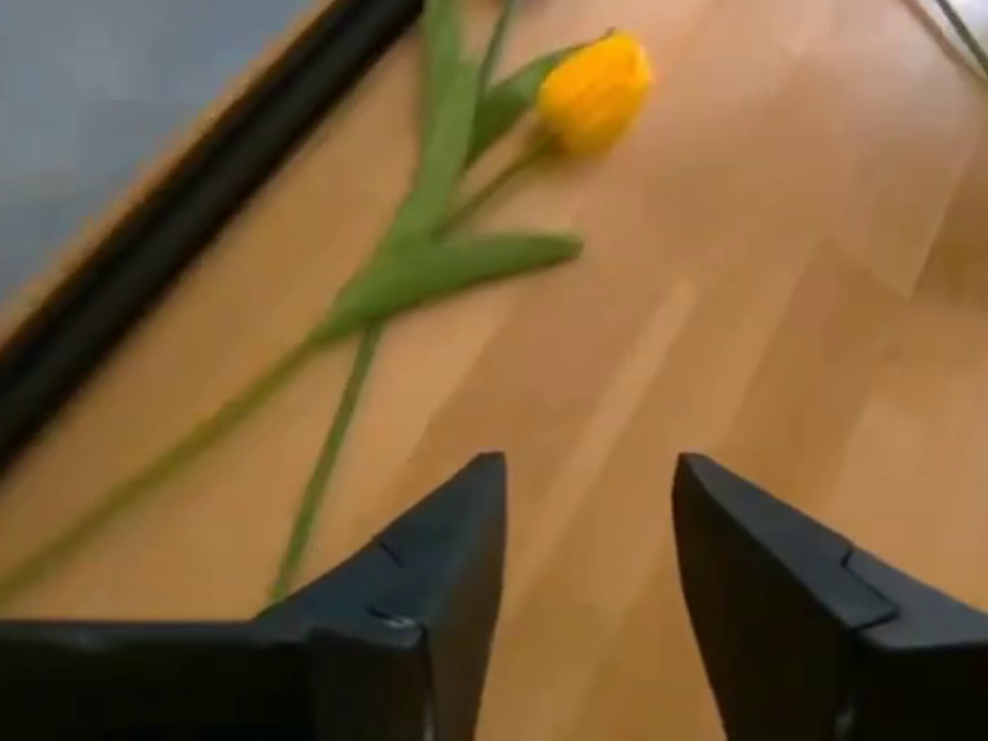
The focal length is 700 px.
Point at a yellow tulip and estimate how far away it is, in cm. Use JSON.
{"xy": [594, 89], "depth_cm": 25.9}
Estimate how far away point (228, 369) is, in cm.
23.0
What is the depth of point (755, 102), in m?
0.308
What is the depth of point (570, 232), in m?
0.271
